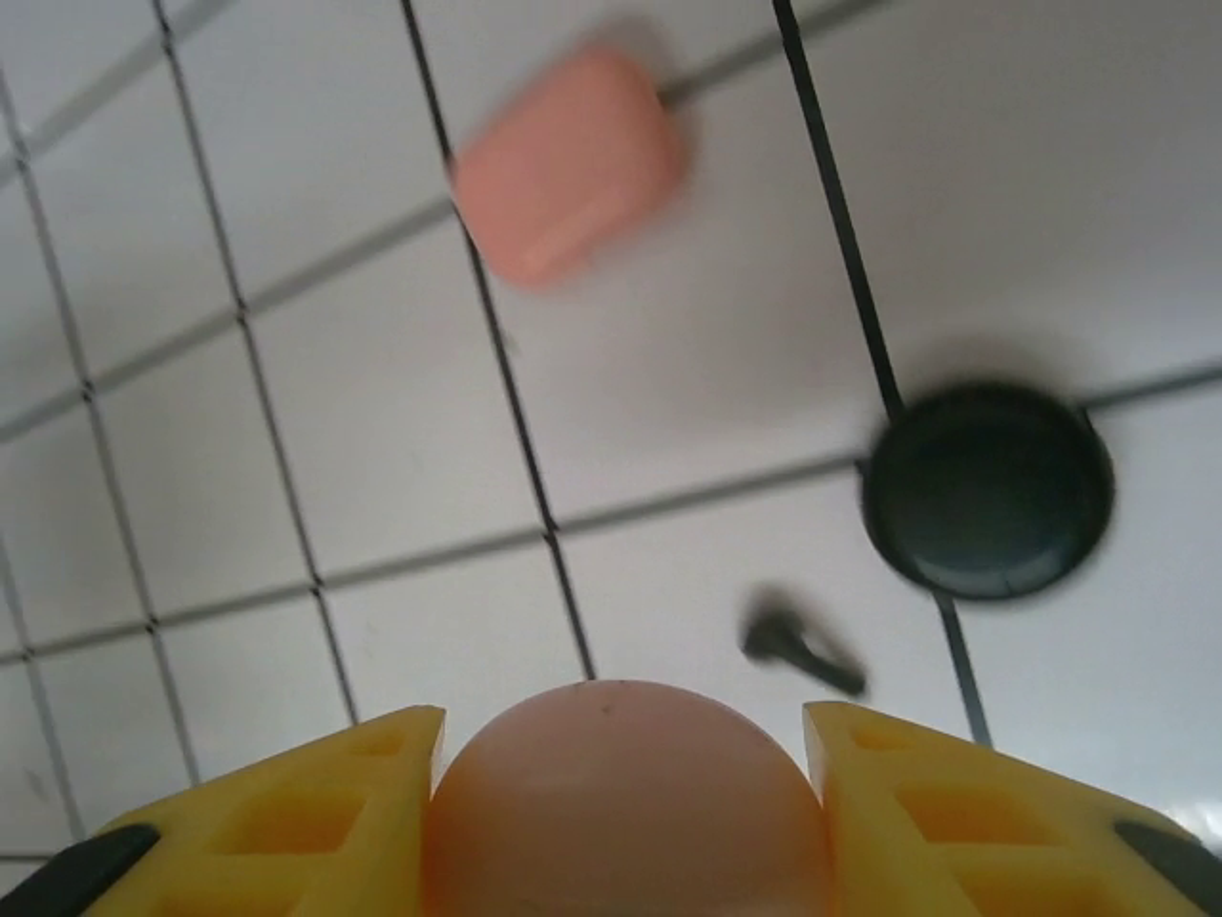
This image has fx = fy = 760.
Question: what's the real distance the rounded-rectangular pink case located at 568,163 to the round black case located at 988,490
I need it in meters. No need to be exact. Answer in a sentence.
Answer: It comes to 0.12 metres.

Question: Work out how far the black earbud located at 802,650 is from the round pale pink charging case located at 625,803. I need it in meters. No need to be exact. Tell me briefly.
Answer: Straight line: 0.11 metres.

Question: What's the minimum gripper opening that fits around the rounded-rectangular pink case located at 568,163 (meters)? No need to be exact. Tell me briefly.
Answer: Around 0.06 metres, I'd say.

